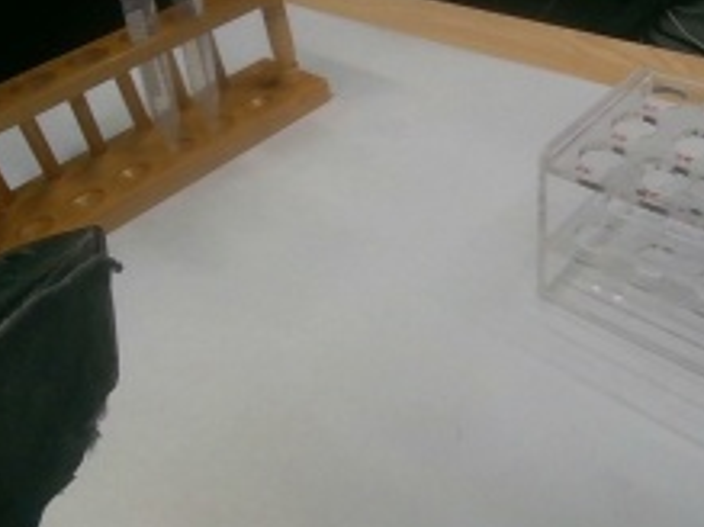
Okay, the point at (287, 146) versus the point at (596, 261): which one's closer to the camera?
The point at (596, 261)

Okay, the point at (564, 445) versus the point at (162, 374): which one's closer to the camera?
The point at (564, 445)

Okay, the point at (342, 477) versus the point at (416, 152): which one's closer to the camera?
The point at (342, 477)

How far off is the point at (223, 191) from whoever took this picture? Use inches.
15.6 in

